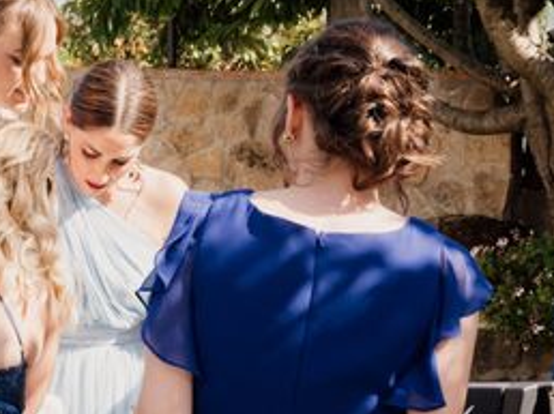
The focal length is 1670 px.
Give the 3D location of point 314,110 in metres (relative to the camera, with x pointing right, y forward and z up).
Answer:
(0.06, 2.81, 0.16)

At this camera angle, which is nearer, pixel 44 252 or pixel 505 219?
pixel 44 252

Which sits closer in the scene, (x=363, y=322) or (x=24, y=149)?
(x=363, y=322)

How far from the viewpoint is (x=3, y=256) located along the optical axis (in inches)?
135

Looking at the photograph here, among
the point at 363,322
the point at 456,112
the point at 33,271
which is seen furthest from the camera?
the point at 456,112

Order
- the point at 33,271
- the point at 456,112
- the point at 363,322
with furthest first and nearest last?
the point at 456,112
the point at 33,271
the point at 363,322

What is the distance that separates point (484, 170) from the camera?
40.6 ft

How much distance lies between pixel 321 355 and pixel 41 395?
1.13 m

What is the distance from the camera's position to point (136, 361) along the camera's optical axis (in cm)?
462

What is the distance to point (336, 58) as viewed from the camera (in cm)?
279

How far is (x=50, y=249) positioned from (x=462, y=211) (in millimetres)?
9081

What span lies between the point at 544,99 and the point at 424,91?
8.81 meters

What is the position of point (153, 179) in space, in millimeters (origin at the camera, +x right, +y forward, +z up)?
(-361, 4888, 82)

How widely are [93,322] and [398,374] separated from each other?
198cm

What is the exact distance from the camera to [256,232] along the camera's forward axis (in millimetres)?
2795

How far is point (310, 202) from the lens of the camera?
9.29 feet

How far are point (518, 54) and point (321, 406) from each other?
8.76 meters

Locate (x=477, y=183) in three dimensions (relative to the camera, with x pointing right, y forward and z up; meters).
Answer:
(1.49, 12.40, 0.17)

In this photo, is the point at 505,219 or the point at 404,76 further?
the point at 505,219

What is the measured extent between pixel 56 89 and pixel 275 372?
200cm

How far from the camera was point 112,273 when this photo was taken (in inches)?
181

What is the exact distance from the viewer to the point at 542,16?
39.3 feet

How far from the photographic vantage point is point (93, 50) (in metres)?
14.9
